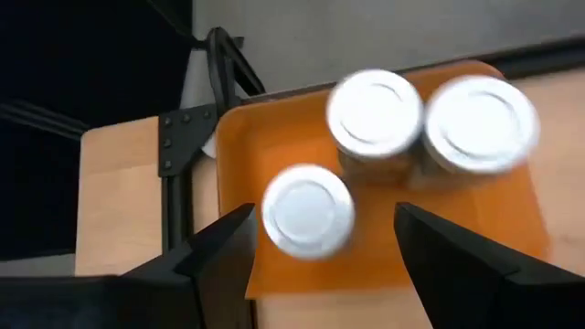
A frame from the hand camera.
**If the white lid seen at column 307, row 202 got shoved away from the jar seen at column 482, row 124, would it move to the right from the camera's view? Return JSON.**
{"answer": "no"}

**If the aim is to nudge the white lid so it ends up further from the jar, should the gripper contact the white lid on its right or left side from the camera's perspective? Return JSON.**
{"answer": "right"}

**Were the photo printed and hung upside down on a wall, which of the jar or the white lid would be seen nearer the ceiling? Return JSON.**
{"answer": "the white lid"}

